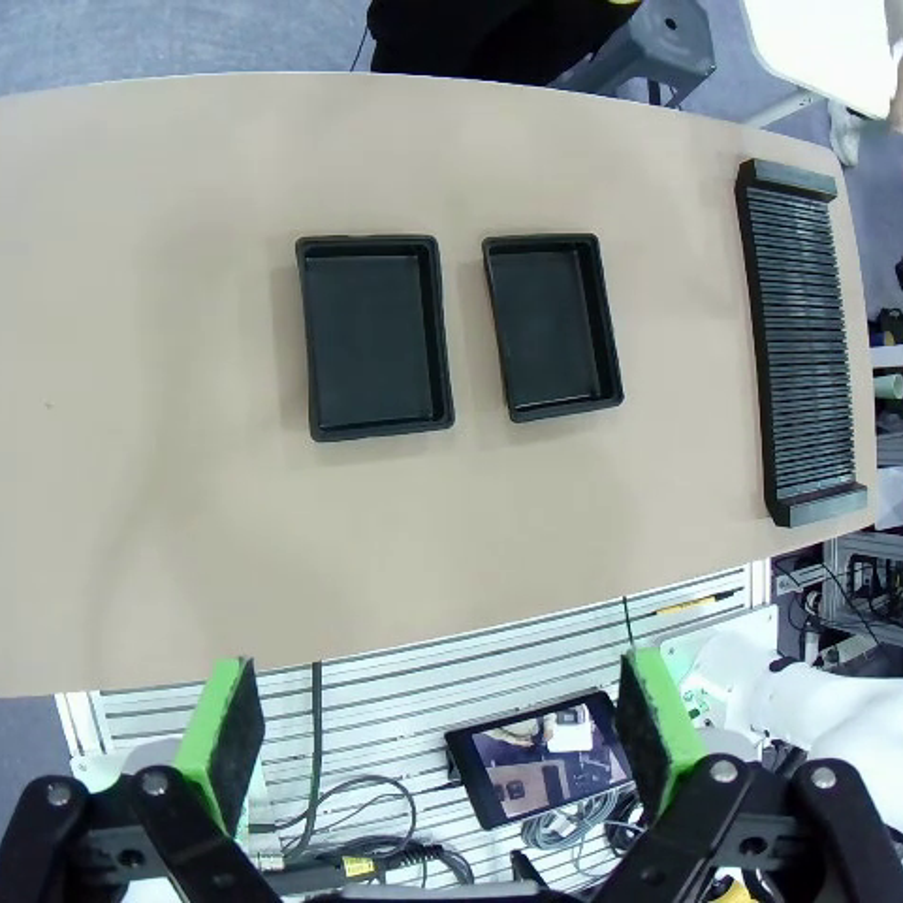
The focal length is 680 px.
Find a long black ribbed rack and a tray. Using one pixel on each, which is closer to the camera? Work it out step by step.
Long black ribbed rack: at (796, 300), depth ≈ 80.9 cm
Tray: at (373, 286), depth ≈ 64.6 cm
Compare the depths: 64.6 < 80.9
Answer: tray
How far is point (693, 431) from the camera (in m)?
0.780
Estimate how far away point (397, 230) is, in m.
0.652
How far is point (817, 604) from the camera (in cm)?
198.9
